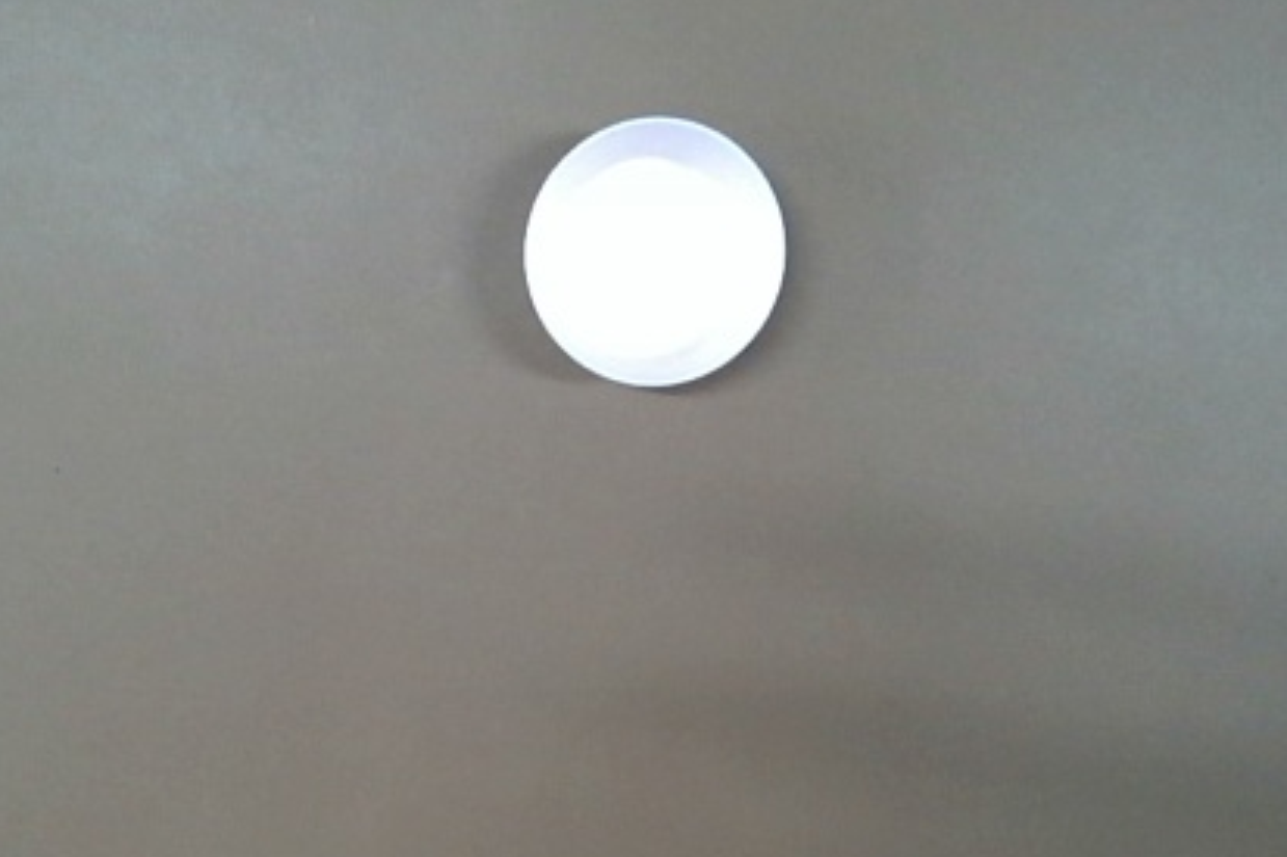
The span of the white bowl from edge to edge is 123 mm.
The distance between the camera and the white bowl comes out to 588 mm.
